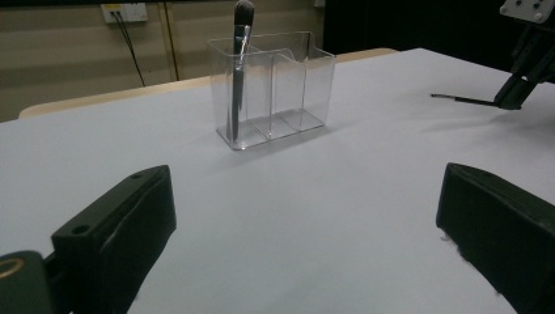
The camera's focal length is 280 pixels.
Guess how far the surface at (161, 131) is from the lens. 33.2 centimeters
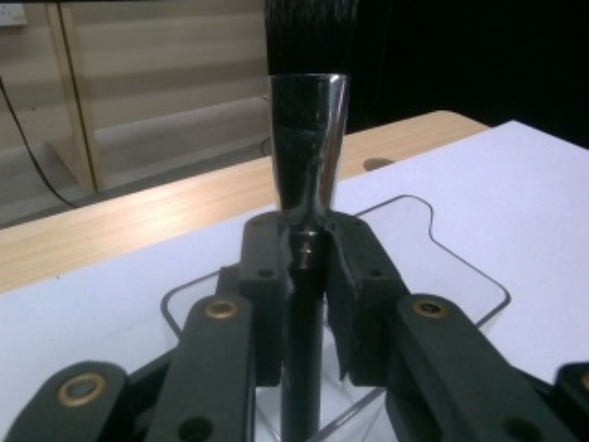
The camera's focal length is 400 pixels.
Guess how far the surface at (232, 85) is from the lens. 159.7 centimeters
